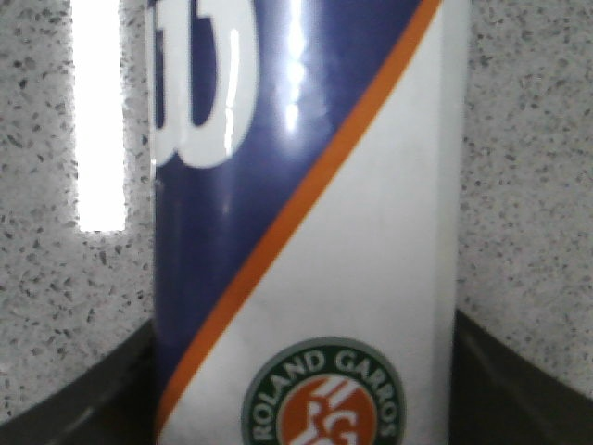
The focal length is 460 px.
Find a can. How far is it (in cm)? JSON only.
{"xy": [306, 116], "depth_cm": 6.6}
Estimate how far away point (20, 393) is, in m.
0.14
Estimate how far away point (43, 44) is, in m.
0.13
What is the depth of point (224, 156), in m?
0.07
